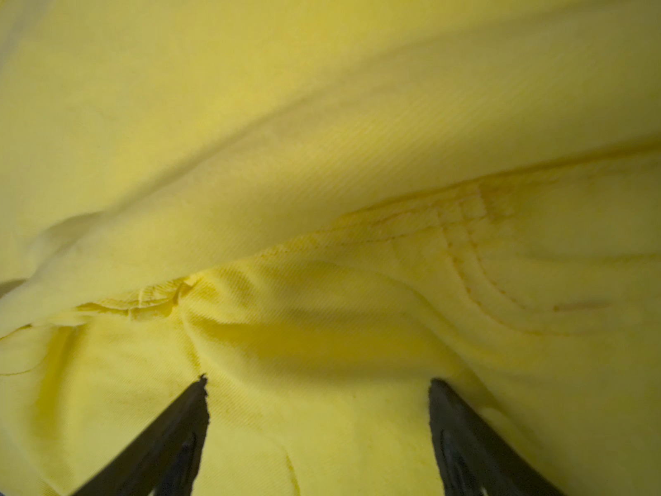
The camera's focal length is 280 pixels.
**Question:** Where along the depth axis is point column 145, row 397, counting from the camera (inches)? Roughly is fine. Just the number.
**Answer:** 6

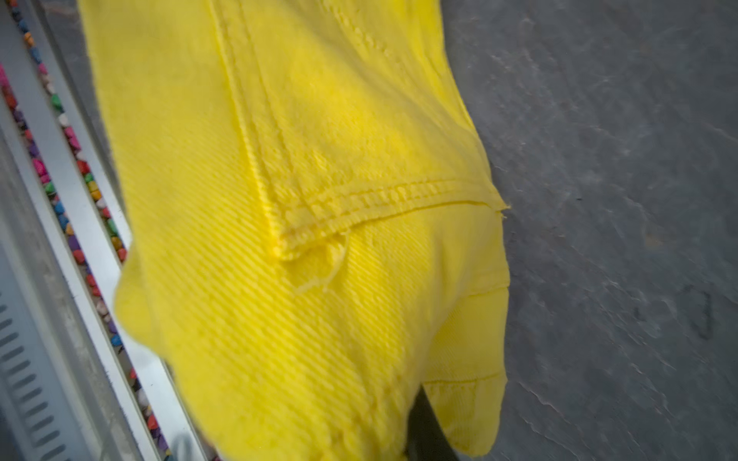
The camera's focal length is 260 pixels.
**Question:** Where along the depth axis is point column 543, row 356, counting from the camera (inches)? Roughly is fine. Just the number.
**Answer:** 9

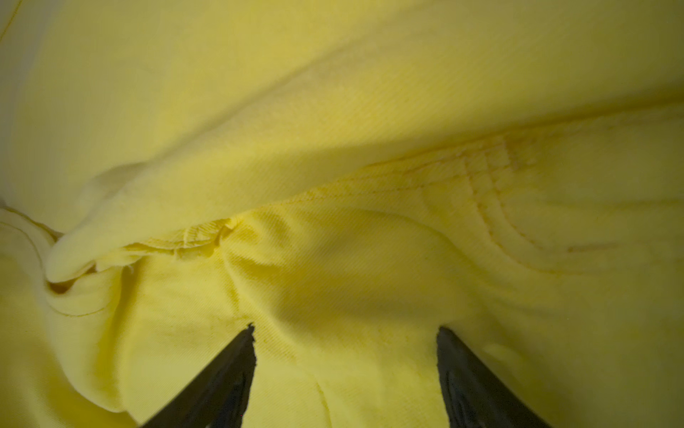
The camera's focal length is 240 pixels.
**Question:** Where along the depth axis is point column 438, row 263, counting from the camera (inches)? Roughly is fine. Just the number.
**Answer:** 4

